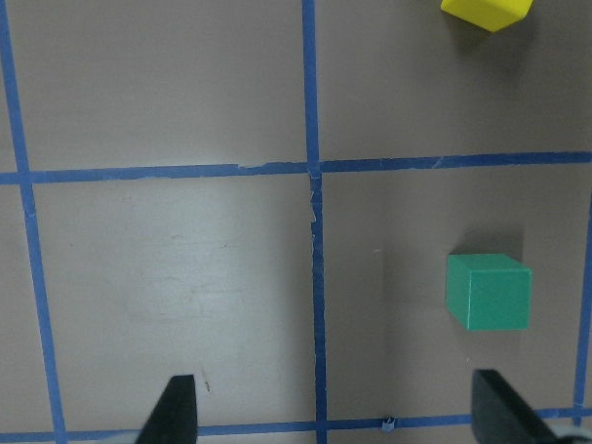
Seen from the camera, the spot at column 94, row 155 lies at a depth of 36.6 cm.
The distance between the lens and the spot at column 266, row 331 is 39.7 cm.
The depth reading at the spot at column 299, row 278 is 38.9 cm.
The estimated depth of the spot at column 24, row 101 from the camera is 35.7 cm.
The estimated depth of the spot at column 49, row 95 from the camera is 35.6 cm.
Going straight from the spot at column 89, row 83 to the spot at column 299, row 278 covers 23.2 cm.
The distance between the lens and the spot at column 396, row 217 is 38.1 cm.
